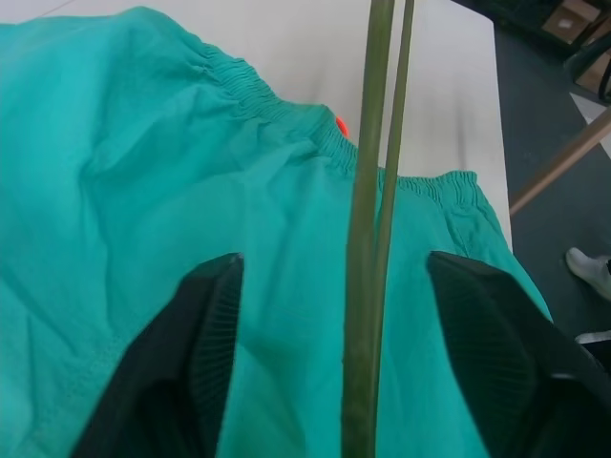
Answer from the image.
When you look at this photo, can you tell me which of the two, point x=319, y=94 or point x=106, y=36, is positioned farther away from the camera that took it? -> That would be point x=319, y=94.
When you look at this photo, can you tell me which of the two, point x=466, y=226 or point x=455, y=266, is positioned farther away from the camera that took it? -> That would be point x=466, y=226.
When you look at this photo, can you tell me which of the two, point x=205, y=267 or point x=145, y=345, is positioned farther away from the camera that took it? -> That would be point x=205, y=267.
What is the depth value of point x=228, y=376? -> Maybe 3 inches.
